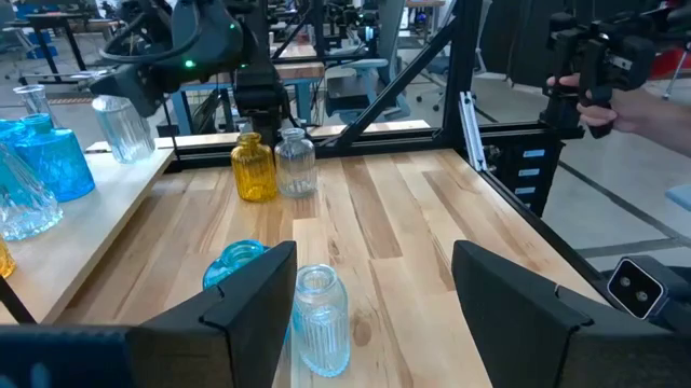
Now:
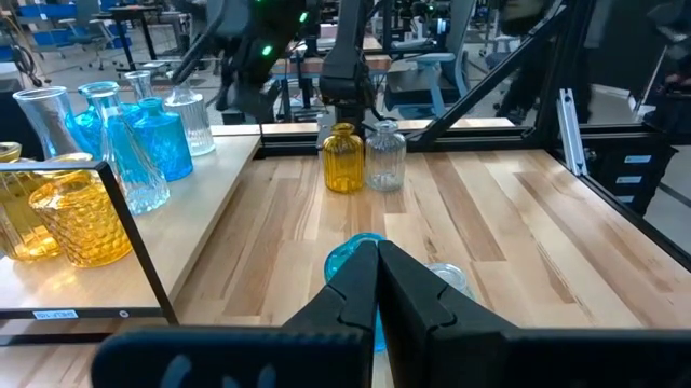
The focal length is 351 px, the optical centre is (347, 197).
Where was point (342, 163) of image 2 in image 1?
[252, 172]
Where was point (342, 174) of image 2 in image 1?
[254, 182]
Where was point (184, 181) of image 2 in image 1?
[82, 200]
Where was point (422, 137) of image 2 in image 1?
[337, 142]
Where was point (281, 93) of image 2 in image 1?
[221, 102]
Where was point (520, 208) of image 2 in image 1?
[423, 205]
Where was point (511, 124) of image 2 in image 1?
[426, 125]
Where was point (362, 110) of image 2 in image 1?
[278, 118]
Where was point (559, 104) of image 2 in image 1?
[461, 105]
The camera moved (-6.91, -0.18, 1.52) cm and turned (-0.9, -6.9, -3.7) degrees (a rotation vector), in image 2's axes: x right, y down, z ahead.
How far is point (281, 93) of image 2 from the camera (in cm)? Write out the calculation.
Match in image 1: (221, 102)
Lens distortion: small
With the camera's turn undone = (221, 102) rotated by (0.9, 6.9, 3.7) degrees = (273, 93)
Shift in x = 273 - 281 = -8 px, too small to triangulate
Depth ≈ 257.6 cm
